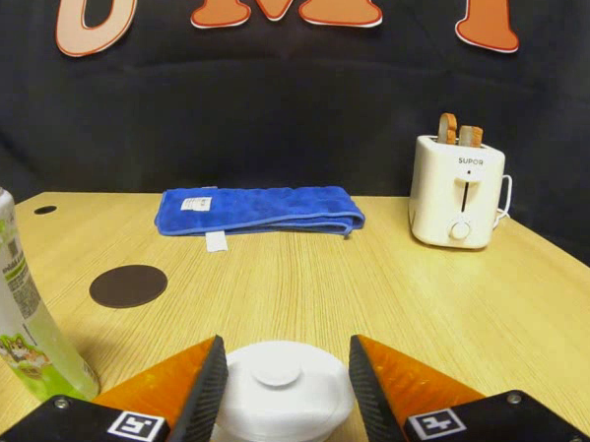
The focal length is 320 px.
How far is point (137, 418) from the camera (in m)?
0.063
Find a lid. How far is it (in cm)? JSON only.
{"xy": [287, 404], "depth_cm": 11.4}
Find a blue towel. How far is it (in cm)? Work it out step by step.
Position in the image: (313, 209)
Edges: (159, 210), (359, 210)
Size in pixels = 359 − 159 = 200 px
Actual size ≈ 34.9 cm
Depth = focal length × actual size ÷ size in pixels = 320 × 34.9 ÷ 200 = 55.8 cm
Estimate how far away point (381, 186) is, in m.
0.655
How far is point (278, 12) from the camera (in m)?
0.500
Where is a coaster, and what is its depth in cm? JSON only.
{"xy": [129, 285], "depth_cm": 33.1}
